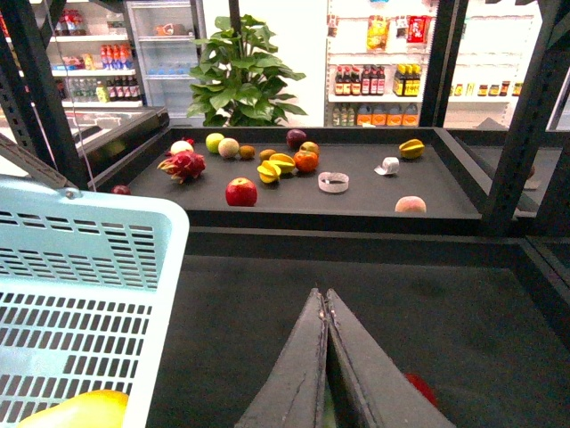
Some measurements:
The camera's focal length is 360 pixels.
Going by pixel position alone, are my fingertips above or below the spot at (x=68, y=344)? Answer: above
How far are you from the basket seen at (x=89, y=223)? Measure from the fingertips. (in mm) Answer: approx. 405 mm
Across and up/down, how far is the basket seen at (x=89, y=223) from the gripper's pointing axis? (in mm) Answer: 245 mm left, then 148 mm down
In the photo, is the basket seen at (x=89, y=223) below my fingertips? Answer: no
